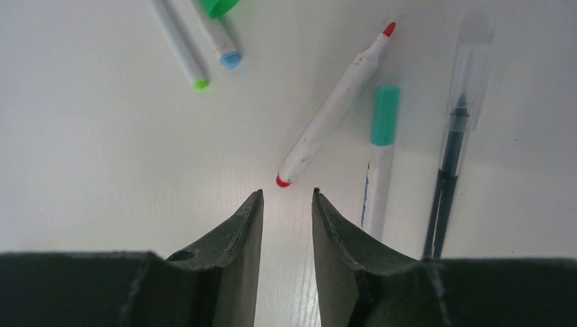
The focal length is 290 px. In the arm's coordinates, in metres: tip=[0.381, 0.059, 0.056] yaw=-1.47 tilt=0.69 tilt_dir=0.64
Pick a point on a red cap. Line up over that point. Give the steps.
Red cap: at (281, 183)
Where the gripper would land: (314, 170)
Error right in the picture ≈ -0.020 m
Error up in the picture ≈ -0.009 m
Picture right, in the arm's axes = (cos(yaw), sin(yaw)) = (cos(-1.47), sin(-1.47)) = (0.101, -0.995)
Picture up, in the arm's axes = (-sin(yaw), cos(yaw)) = (0.995, 0.101)
Move = error right × picture right + error up × picture up = -0.020 × (0.101, -0.995) + (-0.009) × (0.995, 0.101) = (-0.011, 0.019) m
New position = tip + move = (0.381, 0.059) + (-0.011, 0.019) = (0.370, 0.078) m
Length of the move = √((-0.011)² + 0.019²) = 0.022 m
Lined up before the move (within 0.02 m)? 0.022 ≥ 0.02, so no
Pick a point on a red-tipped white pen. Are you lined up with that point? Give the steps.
Red-tipped white pen: at (363, 67)
Where the gripper would land: (314, 170)
Error right in the picture ≈ 0.026 m
Error up in the picture ≈ 0.063 m
Picture right, in the arm's axes = (cos(yaw), sin(yaw)) = (cos(-1.47), sin(-1.47)) = (0.101, -0.995)
Picture up, in the arm's axes = (-sin(yaw), cos(yaw)) = (0.995, 0.101)
Move = error right × picture right + error up × picture up = 0.026 × (0.101, -0.995) + 0.063 × (0.995, 0.101) = (0.065, -0.020) m
New position = tip + move = (0.381, 0.059) + (0.065, -0.020) = (0.446, 0.039) m
Length of the move = √(0.065² + (-0.020)²) = 0.068 m
Lined up (within 0.02 m)? 0.068 ≥ 0.02, so no
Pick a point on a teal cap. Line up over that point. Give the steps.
Teal cap: at (387, 92)
Where the gripper would land: (314, 170)
Error right in the picture ≈ 0.040 m
Error up in the picture ≈ 0.051 m
Picture right, in the arm's axes = (cos(yaw), sin(yaw)) = (cos(-1.47), sin(-1.47)) = (0.101, -0.995)
Picture up, in the arm's axes = (-sin(yaw), cos(yaw)) = (0.995, 0.101)
Move = error right × picture right + error up × picture up = 0.040 × (0.101, -0.995) + 0.051 × (0.995, 0.101) = (0.055, -0.035) m
New position = tip + move = (0.381, 0.059) + (0.055, -0.035) = (0.436, 0.024) m
Length of the move = √(0.055² + (-0.035)²) = 0.065 m
Lined up before the move (within 0.02 m)? 0.065 ≥ 0.02, so no
